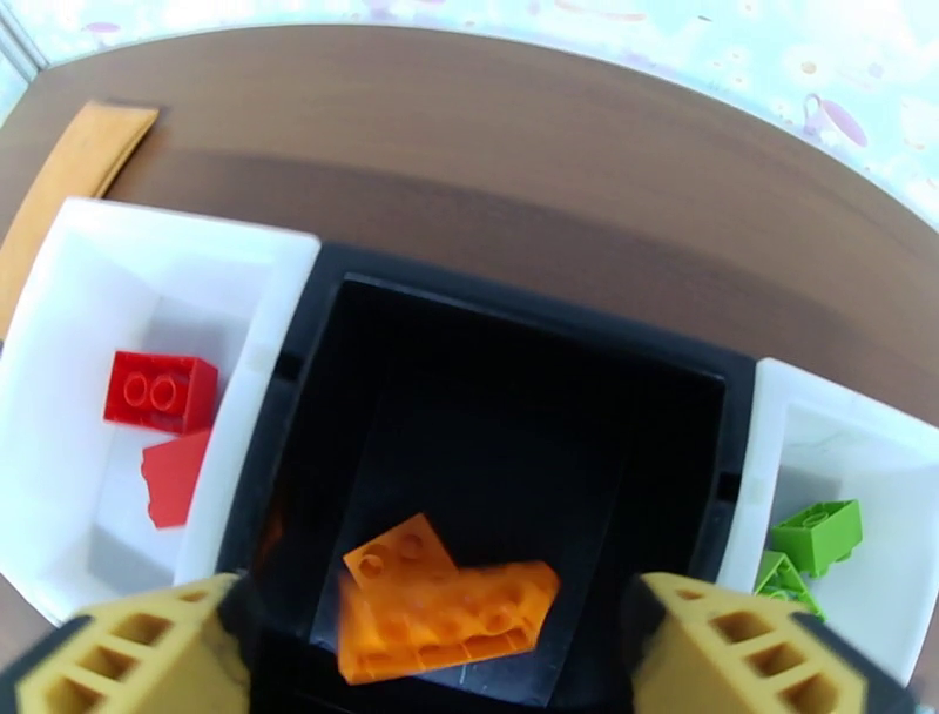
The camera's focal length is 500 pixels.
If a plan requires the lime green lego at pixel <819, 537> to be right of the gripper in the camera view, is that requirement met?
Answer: yes
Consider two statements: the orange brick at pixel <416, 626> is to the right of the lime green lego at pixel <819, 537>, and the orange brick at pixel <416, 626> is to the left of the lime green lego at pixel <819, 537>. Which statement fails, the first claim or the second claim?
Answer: the first claim
